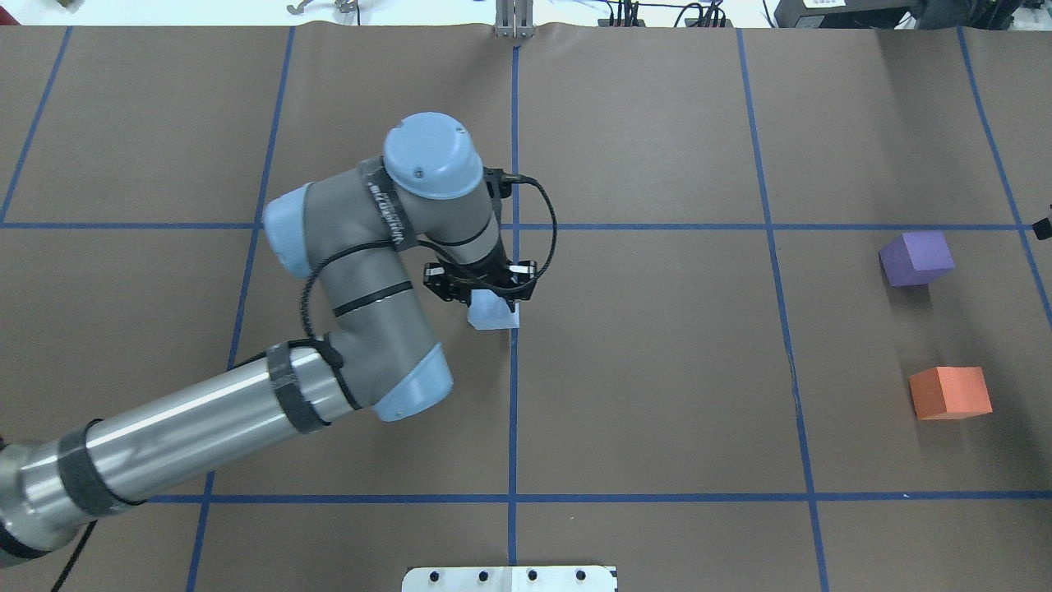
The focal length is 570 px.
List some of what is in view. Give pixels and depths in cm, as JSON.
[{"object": "purple foam block", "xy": [911, 258], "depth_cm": 82.2}, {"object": "aluminium frame post", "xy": [514, 19], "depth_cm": 99.1}, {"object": "white pedestal column", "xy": [414, 578], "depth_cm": 71.0}, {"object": "orange foam block", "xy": [962, 392], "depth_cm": 75.3}]
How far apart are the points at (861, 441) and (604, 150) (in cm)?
57.3
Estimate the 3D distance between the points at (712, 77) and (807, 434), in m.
0.616
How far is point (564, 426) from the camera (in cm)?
79.2
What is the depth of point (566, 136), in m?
0.965
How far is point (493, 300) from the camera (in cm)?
75.4
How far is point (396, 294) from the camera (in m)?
0.504
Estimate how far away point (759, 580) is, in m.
0.727
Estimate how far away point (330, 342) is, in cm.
49.7
